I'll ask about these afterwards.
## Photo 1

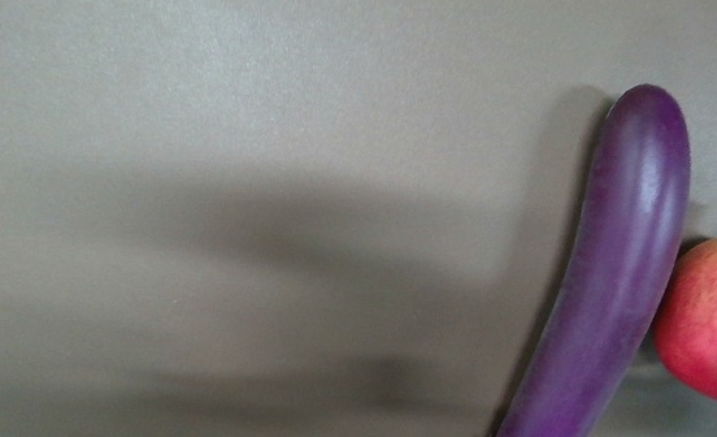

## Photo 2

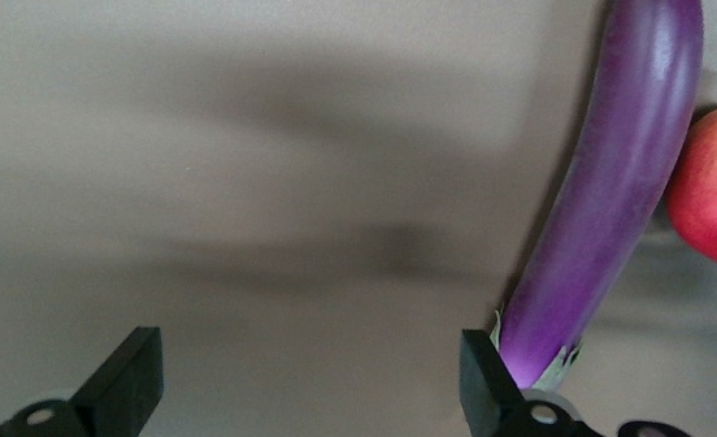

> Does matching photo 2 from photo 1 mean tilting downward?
Yes.
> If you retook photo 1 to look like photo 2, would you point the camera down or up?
Down.
